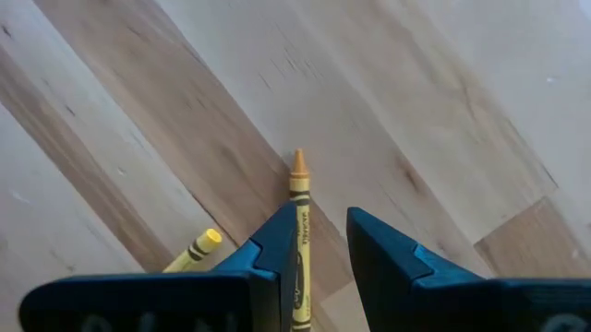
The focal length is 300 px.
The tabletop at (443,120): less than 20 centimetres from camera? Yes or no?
Yes.
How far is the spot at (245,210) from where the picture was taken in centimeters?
The spot at (245,210) sits about 14.0 centimetres away.
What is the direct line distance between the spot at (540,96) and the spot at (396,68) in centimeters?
Approximately 6.2 centimetres.
